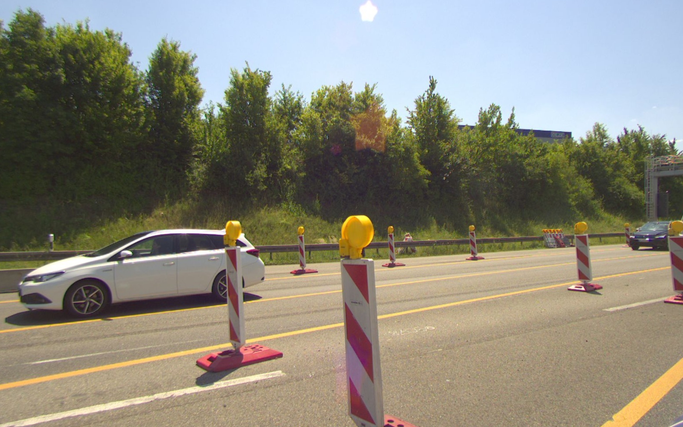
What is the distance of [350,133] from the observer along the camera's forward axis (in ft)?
98.8

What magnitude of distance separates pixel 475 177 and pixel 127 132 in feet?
88.7

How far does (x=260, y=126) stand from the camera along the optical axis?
93.2ft

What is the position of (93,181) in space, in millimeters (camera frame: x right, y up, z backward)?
(-12805, 1603, -22178)

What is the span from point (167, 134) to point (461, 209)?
72.2 feet

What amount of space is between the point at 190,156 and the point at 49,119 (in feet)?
25.7

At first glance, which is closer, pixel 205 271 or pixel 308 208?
pixel 205 271

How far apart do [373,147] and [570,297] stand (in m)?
22.1

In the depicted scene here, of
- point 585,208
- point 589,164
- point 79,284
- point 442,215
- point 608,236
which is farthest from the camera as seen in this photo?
point 589,164

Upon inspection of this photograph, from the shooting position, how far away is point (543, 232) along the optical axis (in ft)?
111

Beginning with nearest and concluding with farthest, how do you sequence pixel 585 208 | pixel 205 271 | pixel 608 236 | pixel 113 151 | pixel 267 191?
pixel 205 271
pixel 113 151
pixel 267 191
pixel 608 236
pixel 585 208

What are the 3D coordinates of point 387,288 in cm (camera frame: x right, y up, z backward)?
(111, -174, -1051)

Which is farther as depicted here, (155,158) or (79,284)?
(155,158)

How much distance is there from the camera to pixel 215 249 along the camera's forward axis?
8.93 metres

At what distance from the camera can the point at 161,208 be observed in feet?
74.1

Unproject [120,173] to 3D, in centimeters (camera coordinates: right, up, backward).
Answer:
(-1200, 210, -2329)

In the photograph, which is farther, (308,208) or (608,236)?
(608,236)

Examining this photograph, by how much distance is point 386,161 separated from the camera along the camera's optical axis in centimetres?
3074

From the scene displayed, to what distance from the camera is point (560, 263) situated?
54.6 feet

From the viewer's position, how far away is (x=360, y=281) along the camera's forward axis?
1212 centimetres

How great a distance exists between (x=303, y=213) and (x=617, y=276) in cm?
1714

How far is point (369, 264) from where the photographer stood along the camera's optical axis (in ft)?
58.7

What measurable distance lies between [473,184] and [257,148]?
1839 centimetres
